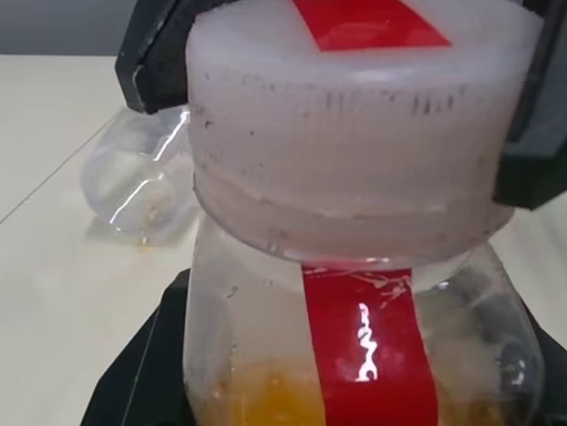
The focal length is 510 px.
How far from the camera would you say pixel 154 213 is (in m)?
0.317

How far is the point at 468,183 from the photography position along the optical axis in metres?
0.055

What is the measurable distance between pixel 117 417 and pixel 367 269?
3.4cm

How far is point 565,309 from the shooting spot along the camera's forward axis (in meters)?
0.236

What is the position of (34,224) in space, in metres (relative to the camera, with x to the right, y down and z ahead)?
(-0.155, 0.007, 0.318)

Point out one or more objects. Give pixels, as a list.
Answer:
- wine glass [136, 174]

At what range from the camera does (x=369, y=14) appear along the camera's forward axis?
0.062 meters

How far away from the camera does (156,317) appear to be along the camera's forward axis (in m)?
0.071

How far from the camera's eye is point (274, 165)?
0.181 feet

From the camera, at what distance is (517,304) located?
0.068 m

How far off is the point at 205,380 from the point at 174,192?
27.6 centimetres

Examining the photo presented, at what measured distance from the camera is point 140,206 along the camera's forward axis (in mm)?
319

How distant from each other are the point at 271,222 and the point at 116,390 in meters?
0.029

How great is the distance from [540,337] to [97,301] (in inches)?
9.01

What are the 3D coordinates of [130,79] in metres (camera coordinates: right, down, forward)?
(-0.019, -0.017, 0.065)
